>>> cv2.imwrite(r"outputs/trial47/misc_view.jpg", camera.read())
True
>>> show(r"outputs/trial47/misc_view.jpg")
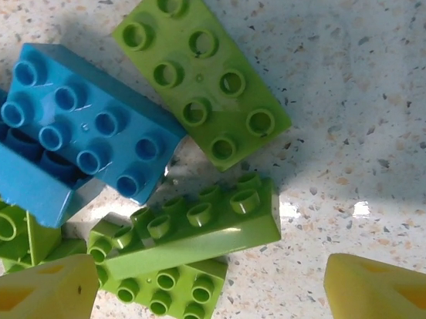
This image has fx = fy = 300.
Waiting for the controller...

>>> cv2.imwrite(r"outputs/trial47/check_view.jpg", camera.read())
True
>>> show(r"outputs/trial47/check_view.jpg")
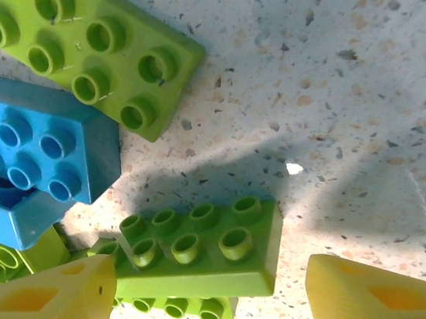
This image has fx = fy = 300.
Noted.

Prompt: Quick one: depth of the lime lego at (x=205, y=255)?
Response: Roughly 93 mm from the viewpoint.

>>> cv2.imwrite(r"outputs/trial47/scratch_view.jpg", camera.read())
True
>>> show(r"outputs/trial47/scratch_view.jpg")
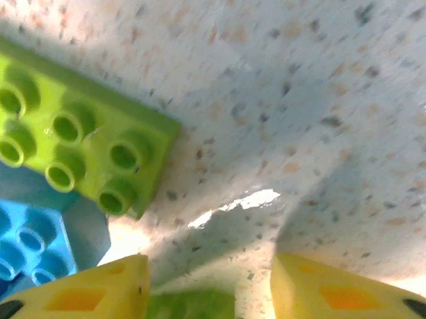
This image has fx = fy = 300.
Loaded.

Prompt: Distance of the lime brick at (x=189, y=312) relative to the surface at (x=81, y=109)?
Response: The distance is about 80 mm.

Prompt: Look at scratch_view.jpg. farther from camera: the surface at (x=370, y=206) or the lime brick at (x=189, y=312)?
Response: The more distant is the lime brick at (x=189, y=312).

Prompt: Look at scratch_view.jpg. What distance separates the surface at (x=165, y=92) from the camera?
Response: Roughly 78 mm from the viewpoint.

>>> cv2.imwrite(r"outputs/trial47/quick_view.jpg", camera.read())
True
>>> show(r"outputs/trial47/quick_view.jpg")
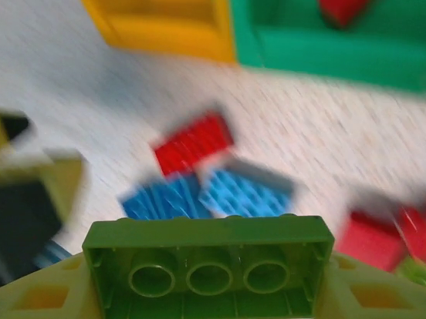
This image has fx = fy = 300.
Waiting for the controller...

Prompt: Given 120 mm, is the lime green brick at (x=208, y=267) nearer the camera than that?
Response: yes

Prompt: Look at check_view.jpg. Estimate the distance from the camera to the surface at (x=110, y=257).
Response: About 88 mm from the camera.

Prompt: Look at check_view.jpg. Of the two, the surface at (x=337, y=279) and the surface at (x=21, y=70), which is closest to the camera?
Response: The surface at (x=337, y=279) is nearer the lens.

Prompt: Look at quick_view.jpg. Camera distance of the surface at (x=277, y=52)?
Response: The camera is 180 mm from the surface at (x=277, y=52).

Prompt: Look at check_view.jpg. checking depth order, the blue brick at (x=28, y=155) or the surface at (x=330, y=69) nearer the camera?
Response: Going with the surface at (x=330, y=69).

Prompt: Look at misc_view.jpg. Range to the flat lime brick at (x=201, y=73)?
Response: 101 mm from the camera.

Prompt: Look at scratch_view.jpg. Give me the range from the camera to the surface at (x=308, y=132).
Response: Its depth is about 74 mm.

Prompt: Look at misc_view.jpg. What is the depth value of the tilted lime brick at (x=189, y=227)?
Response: It's 103 mm away.

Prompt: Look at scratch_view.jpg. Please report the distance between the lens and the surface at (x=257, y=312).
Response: Maybe 110 mm.

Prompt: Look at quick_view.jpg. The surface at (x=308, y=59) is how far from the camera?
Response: It's about 175 mm away.

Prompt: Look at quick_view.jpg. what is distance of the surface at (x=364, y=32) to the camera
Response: Looks like 193 mm.

